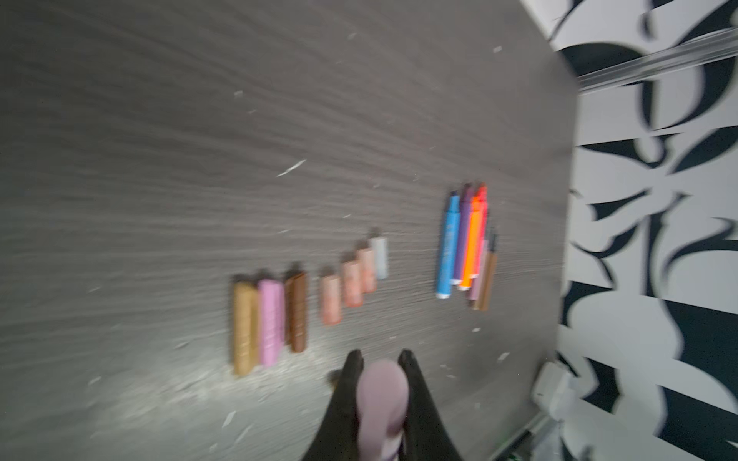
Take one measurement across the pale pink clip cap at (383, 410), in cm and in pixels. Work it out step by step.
Real span ~ 1.2 cm
Edges: (357, 410), (406, 410)
Apparent span = 406 - 357 = 49 px
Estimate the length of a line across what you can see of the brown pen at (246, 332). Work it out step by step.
Real span ~ 6.0 cm
Edges: (246, 282), (246, 374)
Apparent span = 374 - 282 = 92 px
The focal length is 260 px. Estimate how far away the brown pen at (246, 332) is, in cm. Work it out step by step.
Depth = focal length * real span / apparent span = 260 * 6.0 / 92 = 17.0 cm
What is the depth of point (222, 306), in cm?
17.6
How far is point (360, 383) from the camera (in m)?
0.072
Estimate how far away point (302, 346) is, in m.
0.201
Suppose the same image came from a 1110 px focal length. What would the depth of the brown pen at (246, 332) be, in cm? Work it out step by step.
Depth = focal length * real span / apparent span = 1110 * 6.0 / 92 = 72.4 cm
